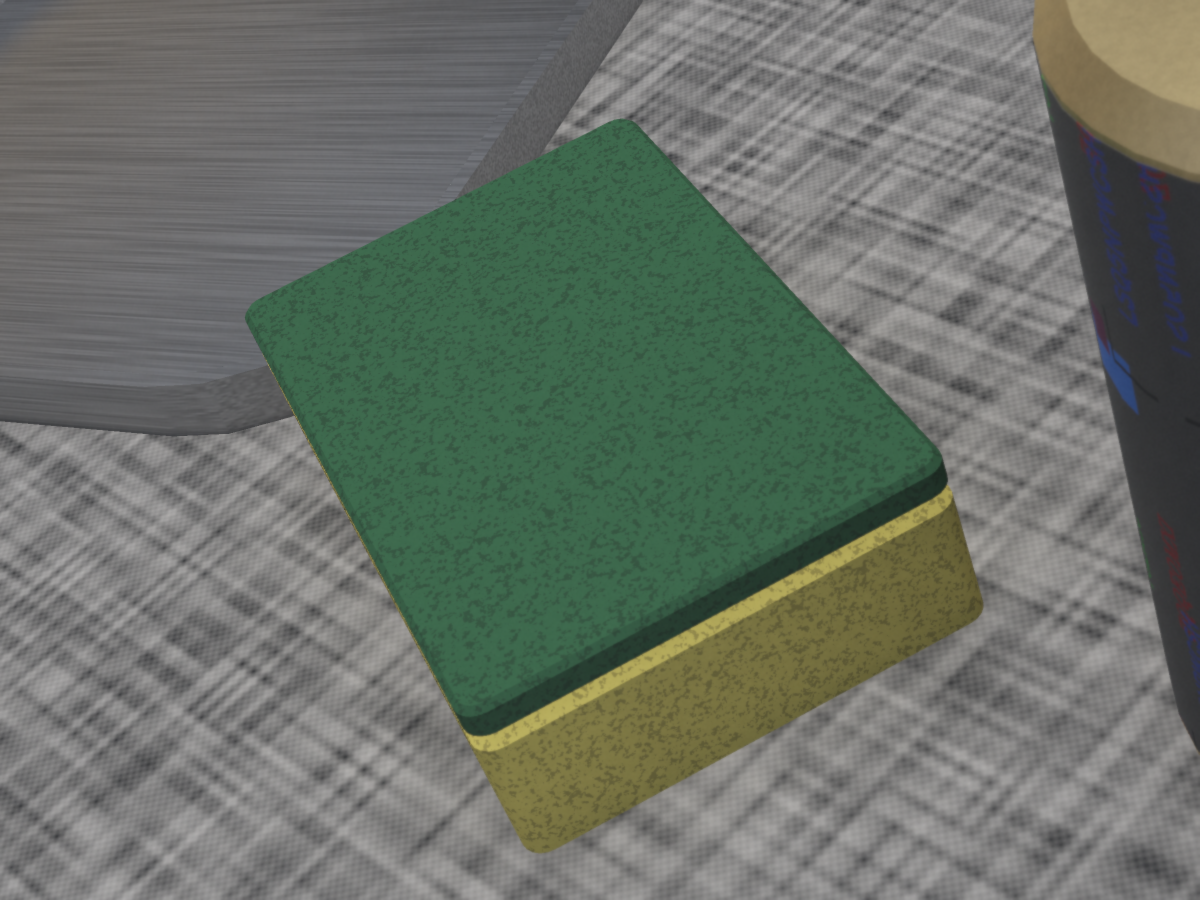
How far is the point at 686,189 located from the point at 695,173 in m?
0.061

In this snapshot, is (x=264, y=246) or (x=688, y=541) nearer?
(x=688, y=541)

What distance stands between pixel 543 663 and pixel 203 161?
8.42 inches

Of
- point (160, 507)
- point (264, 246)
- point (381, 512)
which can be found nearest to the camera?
point (381, 512)

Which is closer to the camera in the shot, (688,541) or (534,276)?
(688,541)

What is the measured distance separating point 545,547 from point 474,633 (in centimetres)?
1.7

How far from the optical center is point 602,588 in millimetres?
311

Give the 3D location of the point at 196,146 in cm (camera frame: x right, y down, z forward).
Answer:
(-8.4, -6.3, 49.0)

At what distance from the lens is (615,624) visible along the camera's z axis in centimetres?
30.6

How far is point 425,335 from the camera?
0.366 meters

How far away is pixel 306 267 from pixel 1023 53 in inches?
5.48

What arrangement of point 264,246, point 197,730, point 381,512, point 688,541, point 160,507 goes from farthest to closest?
point 264,246
point 160,507
point 197,730
point 381,512
point 688,541

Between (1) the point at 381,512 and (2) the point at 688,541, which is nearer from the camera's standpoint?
(2) the point at 688,541

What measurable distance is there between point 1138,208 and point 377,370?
0.160 m

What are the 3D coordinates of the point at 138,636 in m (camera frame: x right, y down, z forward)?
(-0.075, 0.031, 0.384)

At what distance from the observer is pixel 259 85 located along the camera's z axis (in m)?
0.501

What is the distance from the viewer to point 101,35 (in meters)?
0.541

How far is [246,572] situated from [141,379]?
1.94 inches

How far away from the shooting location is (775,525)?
1.018 feet

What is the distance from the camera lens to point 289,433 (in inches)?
16.22

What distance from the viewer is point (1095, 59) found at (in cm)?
23.0

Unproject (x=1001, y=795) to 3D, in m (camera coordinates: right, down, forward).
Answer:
(0.053, 0.045, 0.307)

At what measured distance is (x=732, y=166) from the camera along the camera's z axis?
1.415 feet
